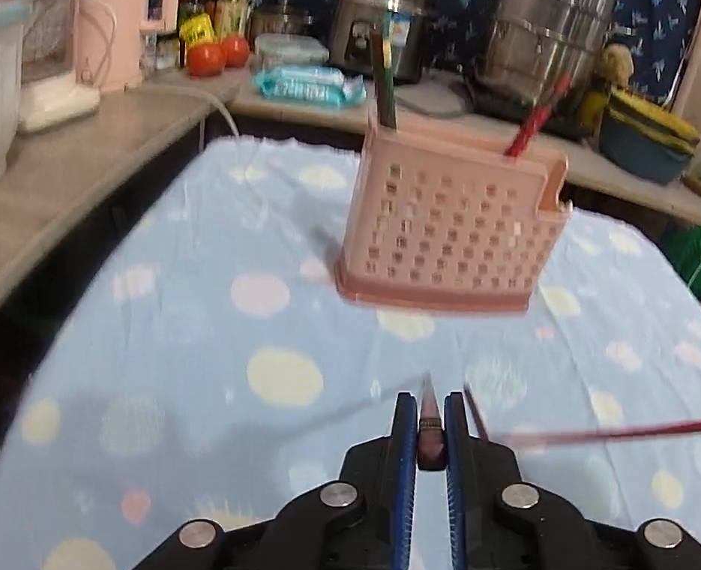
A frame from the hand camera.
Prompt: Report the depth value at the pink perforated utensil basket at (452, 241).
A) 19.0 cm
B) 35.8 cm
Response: B

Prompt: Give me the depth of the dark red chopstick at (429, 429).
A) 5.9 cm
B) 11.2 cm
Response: B

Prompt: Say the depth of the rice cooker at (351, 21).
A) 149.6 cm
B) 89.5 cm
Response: B

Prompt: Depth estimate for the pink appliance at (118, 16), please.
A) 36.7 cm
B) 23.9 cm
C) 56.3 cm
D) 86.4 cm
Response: C

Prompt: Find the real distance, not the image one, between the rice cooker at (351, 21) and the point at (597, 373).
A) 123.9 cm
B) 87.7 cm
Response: B

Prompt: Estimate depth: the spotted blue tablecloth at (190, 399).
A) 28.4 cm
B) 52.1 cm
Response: A

